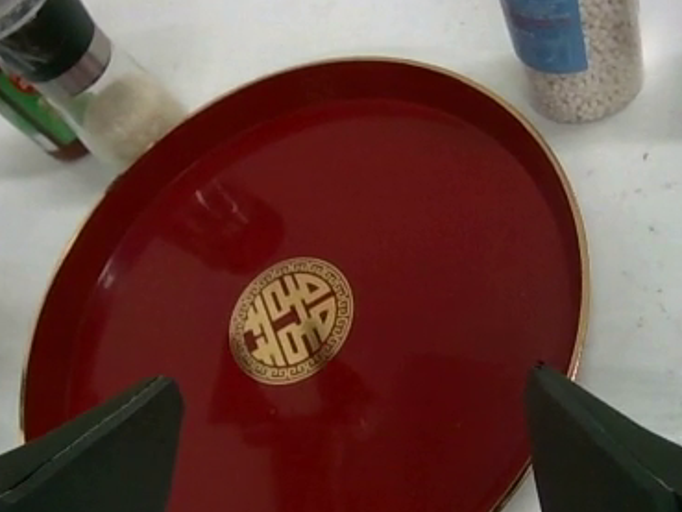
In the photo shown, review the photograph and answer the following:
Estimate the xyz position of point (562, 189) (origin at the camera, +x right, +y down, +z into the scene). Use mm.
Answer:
(98, -29, 320)

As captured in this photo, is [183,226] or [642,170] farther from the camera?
[183,226]

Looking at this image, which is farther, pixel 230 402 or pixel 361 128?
pixel 361 128

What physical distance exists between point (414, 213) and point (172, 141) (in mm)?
165

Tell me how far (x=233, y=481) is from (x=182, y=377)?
6.9 cm

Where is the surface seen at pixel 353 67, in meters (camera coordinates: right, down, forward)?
(0.008, -0.105, 0.413)

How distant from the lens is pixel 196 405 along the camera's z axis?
0.371 meters

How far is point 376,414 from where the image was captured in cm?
32.9

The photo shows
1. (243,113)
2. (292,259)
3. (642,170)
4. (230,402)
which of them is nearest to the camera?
(642,170)

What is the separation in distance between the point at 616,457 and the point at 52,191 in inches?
19.06

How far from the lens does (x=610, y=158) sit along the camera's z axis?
348 millimetres

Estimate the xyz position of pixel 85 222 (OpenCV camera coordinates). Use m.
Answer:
(-0.151, -0.019, 0.440)

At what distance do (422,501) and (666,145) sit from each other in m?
0.200

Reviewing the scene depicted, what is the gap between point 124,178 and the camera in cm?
44.6

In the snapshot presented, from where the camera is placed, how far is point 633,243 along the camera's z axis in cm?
32.3

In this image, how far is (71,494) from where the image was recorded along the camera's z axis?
9.8 cm

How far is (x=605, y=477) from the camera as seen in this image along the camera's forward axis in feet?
0.309

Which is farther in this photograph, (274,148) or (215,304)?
(274,148)

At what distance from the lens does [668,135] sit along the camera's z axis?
0.341 m

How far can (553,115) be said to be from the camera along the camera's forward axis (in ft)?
1.197

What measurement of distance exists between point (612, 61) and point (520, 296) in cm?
11.5

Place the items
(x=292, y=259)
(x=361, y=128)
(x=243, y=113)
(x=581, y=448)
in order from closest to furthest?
1. (x=581, y=448)
2. (x=292, y=259)
3. (x=361, y=128)
4. (x=243, y=113)

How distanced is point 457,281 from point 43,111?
0.298 meters
